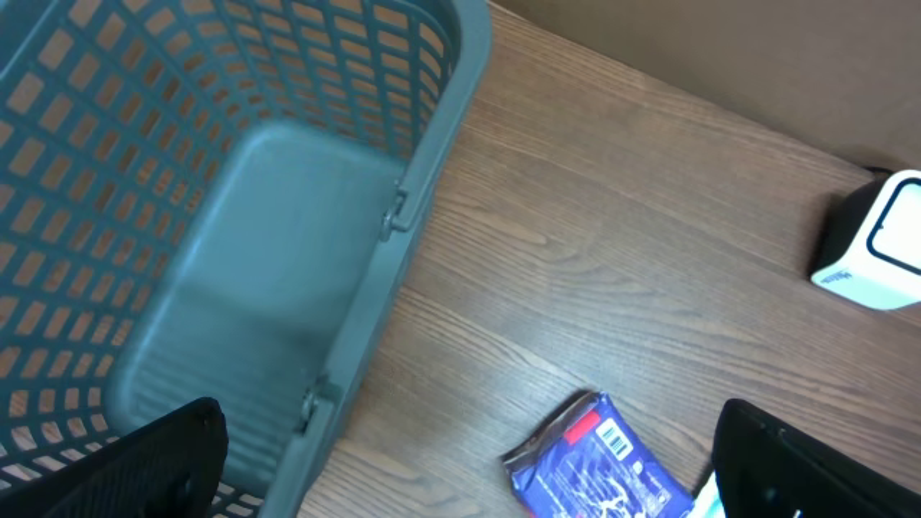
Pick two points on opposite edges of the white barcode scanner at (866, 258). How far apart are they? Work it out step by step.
Actual span ≈ 12.9 cm
Opposite edges: (866, 186), (866, 305)
Apparent span = 305 - 186 = 119 px
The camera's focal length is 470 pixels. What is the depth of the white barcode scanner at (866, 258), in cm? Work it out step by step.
Depth = focal length × actual span / apparent span = 470 × 12.9 / 119 = 50.9 cm
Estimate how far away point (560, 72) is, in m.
0.58
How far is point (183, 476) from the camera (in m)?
0.08
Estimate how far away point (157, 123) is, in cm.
39.6
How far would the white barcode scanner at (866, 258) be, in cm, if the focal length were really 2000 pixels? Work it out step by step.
Depth = focal length × actual span / apparent span = 2000 × 12.9 / 119 = 216.8 cm
